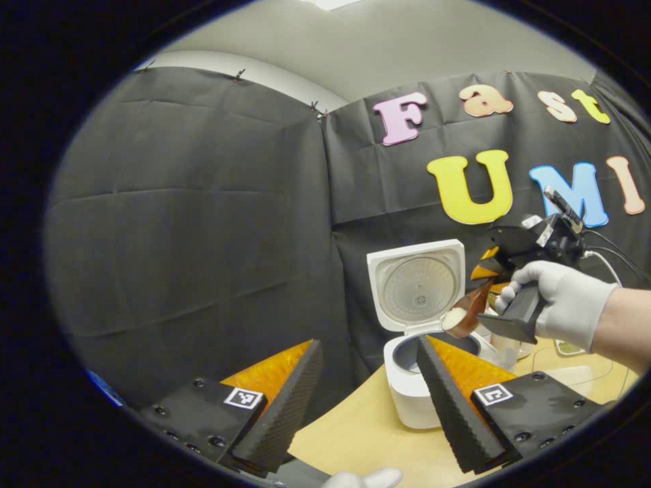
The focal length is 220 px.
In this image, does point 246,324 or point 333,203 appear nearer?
point 246,324

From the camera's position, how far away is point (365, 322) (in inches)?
41.29

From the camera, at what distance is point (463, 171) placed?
0.706m

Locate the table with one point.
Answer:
[365,434]

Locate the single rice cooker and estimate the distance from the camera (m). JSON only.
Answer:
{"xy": [414, 388], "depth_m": 0.272}

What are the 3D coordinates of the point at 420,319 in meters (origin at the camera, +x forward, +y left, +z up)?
(0.540, -0.265, -0.249)

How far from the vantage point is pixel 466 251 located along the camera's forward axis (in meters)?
0.725

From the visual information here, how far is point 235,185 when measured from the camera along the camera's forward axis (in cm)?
77.7

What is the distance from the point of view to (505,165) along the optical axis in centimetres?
58.3

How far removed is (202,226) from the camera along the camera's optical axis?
664mm

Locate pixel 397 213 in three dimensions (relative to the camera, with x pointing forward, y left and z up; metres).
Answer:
(0.899, -0.312, 0.155)

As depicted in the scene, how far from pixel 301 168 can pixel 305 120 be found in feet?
1.367

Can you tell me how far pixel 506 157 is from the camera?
1.862 ft

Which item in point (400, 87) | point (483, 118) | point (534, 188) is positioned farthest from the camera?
point (400, 87)

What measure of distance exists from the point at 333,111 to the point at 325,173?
1.764ft

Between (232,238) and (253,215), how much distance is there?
0.466 feet

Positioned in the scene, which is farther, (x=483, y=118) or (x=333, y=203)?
(x=333, y=203)

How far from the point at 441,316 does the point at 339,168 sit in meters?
0.944

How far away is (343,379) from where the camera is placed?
0.926 m
